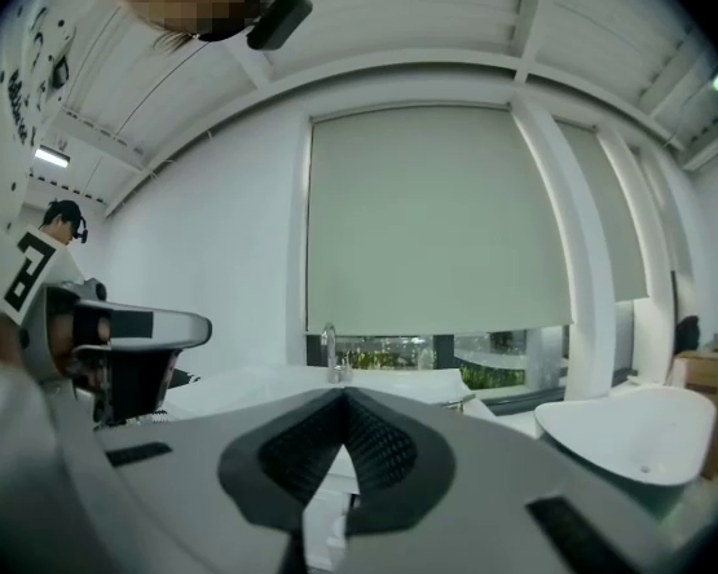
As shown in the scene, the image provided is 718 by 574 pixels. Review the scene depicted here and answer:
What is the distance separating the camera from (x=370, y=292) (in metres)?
1.012

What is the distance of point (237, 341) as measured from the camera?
90.6 centimetres

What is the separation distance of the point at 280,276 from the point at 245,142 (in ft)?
3.585

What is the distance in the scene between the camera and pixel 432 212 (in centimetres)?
100.2

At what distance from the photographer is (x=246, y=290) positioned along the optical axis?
0.932m

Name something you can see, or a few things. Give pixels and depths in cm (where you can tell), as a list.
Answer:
- tap (330, 348): 73.9 cm
- white basin (629, 435)

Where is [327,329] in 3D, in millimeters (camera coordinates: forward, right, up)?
(683, -111, -151)

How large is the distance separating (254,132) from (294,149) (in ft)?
1.574

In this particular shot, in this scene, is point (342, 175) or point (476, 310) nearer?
point (476, 310)

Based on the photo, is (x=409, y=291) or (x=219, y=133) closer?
(x=409, y=291)

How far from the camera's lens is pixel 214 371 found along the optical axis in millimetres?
911

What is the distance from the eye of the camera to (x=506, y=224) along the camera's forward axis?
92.6cm

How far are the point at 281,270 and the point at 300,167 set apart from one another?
676 mm

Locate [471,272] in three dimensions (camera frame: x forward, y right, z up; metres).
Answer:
(0.936, 0.578, 0.078)

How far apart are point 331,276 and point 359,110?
4.076 ft

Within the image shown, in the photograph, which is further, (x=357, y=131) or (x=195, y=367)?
(x=357, y=131)

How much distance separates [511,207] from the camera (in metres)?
0.928

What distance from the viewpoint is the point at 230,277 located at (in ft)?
3.142
